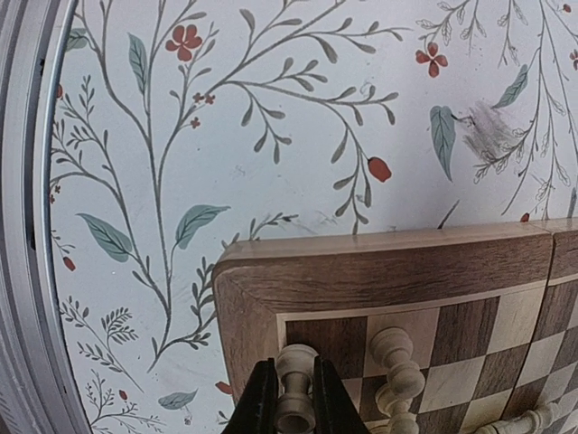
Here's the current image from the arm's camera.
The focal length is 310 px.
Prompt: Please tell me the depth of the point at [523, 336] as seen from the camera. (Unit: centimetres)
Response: It's roughly 10.9 centimetres from the lens.

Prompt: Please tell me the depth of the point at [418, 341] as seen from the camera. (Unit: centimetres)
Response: It's roughly 10.8 centimetres from the lens.

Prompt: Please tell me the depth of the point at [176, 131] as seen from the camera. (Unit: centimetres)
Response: It's roughly 11.7 centimetres from the lens.

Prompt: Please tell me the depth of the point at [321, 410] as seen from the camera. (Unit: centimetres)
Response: It's roughly 6.5 centimetres from the lens.

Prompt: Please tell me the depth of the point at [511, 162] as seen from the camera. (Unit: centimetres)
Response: It's roughly 11.8 centimetres from the lens.

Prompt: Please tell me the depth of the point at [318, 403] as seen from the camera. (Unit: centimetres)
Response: It's roughly 6.8 centimetres from the lens.

